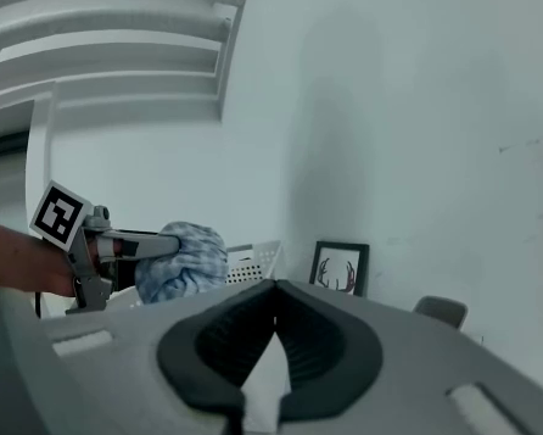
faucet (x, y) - Can't see any faucet.
